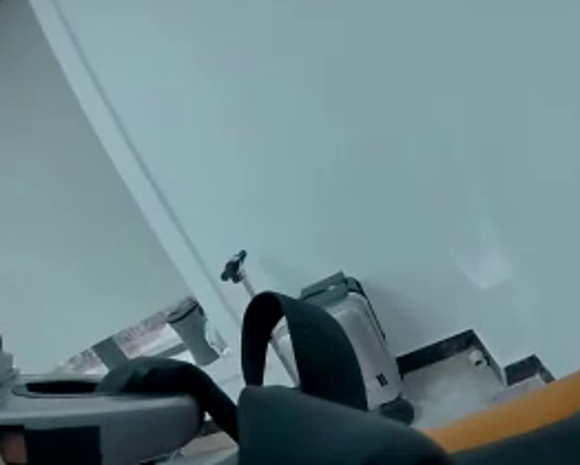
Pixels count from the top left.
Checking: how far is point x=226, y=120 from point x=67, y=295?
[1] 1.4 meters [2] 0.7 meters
[1]
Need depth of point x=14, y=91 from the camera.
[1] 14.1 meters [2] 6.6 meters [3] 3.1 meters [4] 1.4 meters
[4]
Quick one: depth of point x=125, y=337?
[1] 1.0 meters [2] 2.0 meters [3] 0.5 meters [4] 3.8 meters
[2]
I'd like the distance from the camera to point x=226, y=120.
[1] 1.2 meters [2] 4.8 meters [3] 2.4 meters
[1]
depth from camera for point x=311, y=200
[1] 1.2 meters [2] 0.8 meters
[1]
